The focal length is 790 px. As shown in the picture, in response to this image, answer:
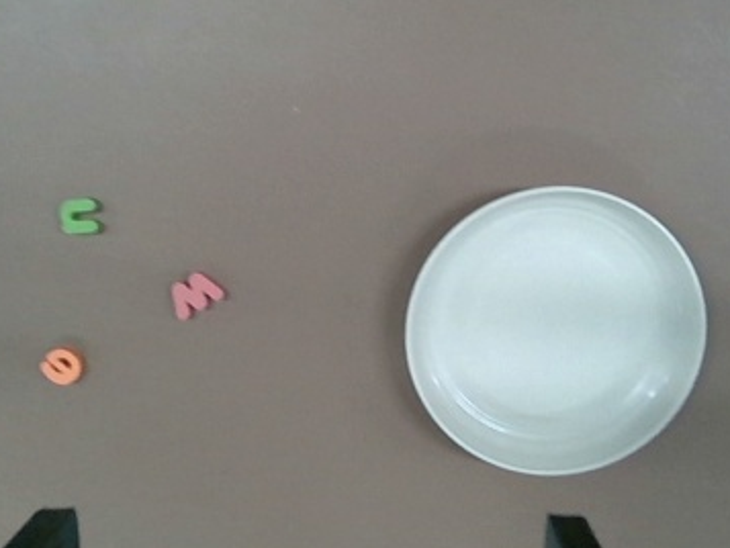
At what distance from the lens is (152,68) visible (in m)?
0.52

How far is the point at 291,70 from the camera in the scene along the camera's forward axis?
1.688ft

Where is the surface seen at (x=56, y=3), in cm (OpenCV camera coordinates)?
(-20.2, -17.7, 50.9)

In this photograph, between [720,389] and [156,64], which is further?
[720,389]

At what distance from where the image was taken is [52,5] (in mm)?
510

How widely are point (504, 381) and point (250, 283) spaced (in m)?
0.19

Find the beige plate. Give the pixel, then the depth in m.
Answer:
[555, 334], 0.543 m

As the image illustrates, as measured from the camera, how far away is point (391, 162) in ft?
1.72

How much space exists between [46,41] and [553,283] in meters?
0.37

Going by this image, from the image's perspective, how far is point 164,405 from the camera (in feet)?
1.86

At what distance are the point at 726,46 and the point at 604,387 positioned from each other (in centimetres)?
24.1

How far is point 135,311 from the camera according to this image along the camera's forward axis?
552 mm

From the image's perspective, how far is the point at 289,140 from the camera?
524 mm

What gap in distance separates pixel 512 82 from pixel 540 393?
21.3 cm

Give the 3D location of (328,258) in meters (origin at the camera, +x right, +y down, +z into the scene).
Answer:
(-0.025, -0.011, 0.540)

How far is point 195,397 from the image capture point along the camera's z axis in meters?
0.56

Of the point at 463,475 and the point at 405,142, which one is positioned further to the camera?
the point at 463,475
